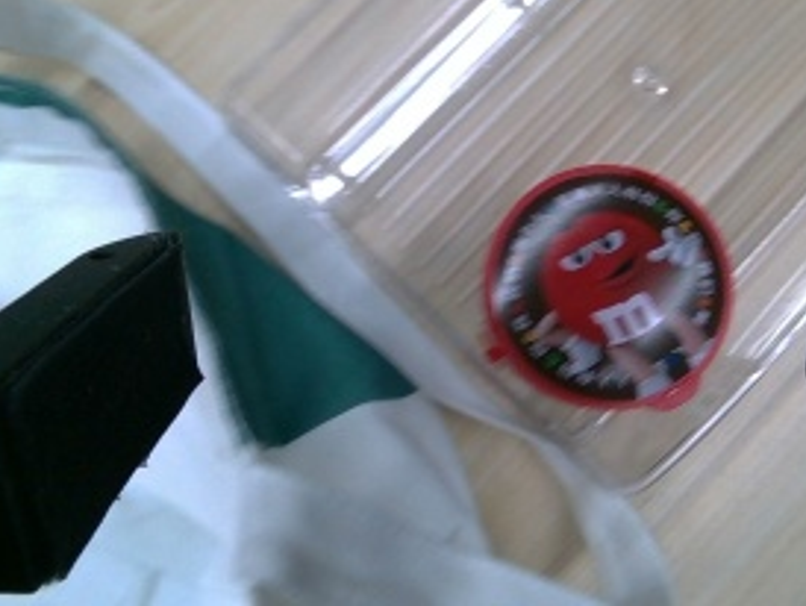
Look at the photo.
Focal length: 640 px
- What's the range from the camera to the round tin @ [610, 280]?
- The round tin @ [610, 280] sits about 16 centimeters away.
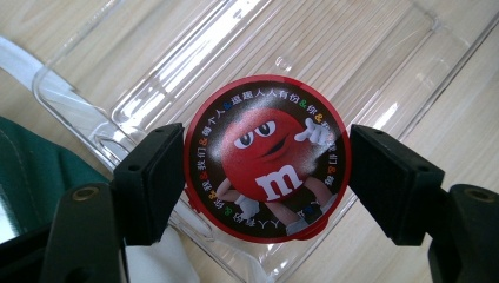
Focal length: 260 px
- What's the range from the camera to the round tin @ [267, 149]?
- The round tin @ [267, 149] sits about 9 centimeters away.
